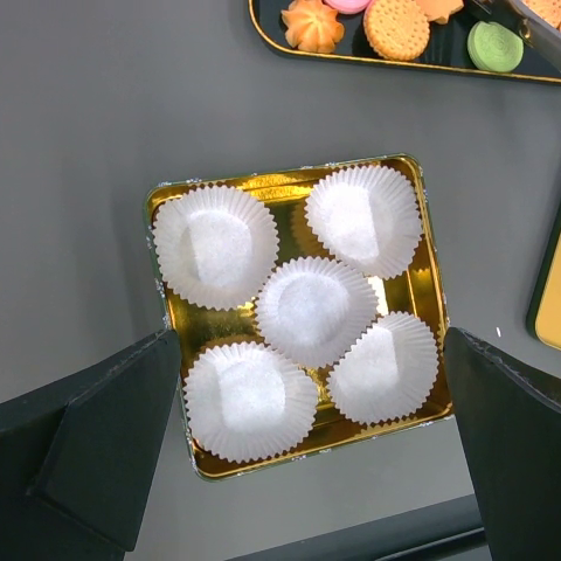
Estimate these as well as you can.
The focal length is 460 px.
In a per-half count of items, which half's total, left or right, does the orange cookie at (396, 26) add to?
right
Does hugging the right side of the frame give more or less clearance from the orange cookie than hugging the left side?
less
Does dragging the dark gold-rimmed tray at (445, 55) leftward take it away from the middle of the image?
no
